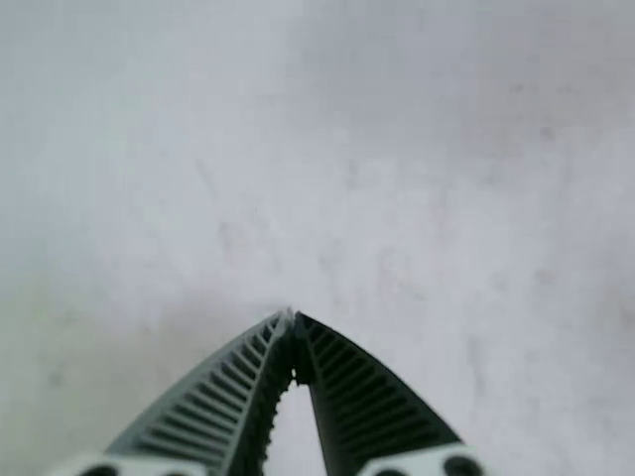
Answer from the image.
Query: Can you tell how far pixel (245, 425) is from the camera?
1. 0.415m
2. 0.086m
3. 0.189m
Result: 2
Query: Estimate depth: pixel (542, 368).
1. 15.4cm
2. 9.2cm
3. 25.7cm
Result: 1
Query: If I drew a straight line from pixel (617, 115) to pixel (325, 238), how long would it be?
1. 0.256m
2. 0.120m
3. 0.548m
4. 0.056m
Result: 2
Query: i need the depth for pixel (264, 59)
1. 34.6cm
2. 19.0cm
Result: 2
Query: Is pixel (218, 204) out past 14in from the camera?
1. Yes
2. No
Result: 2
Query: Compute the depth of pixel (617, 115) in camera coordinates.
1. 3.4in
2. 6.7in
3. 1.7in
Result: 2
